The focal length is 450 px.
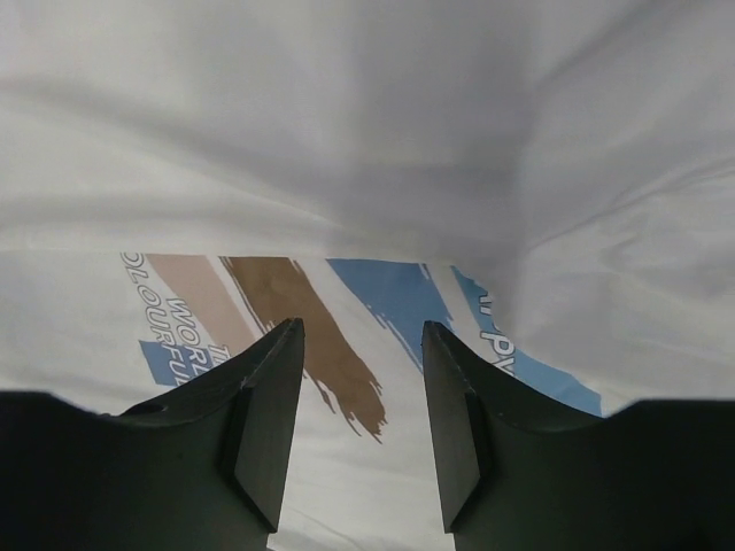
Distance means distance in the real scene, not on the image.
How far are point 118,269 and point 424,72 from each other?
0.599ft

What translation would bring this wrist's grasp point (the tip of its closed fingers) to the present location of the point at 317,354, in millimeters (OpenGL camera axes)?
(-21, -19, -60)

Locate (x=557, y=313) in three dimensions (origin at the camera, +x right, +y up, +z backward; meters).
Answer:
(0.067, -0.014, -0.159)

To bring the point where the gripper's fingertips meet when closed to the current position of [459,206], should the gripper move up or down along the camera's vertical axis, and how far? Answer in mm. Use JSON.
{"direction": "up", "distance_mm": 42}

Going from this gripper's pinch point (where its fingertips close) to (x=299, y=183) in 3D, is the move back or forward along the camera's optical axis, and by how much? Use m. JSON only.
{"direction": "forward", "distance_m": 0.021}

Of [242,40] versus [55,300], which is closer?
[242,40]

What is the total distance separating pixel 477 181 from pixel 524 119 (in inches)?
0.93

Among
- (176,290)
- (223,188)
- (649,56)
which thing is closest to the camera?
(649,56)

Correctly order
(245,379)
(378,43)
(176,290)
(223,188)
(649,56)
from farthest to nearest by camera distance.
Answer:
(176,290), (223,188), (378,43), (649,56), (245,379)

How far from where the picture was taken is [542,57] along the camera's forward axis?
12.6 cm

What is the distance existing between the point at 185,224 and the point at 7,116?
0.101 m

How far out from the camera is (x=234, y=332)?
0.222 meters

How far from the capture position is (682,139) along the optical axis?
0.123 meters

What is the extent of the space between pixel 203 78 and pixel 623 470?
0.175 metres

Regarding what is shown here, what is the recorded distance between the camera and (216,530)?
0.074 meters

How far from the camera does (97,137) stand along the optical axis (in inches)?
7.65

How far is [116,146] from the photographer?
19.3cm

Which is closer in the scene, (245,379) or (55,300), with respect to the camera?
(245,379)

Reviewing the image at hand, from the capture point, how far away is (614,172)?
13.3 centimetres

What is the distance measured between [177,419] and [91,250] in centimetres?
20.5

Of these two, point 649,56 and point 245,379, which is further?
point 649,56

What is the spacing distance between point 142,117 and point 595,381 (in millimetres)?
205

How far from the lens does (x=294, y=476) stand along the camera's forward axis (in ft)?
0.851

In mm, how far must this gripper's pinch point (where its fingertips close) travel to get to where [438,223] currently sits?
46

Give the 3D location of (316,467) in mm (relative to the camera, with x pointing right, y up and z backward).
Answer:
(-29, -107, -247)

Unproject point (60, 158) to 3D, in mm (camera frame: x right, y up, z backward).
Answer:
(-144, 54, -208)

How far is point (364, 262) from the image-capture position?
17.7 centimetres
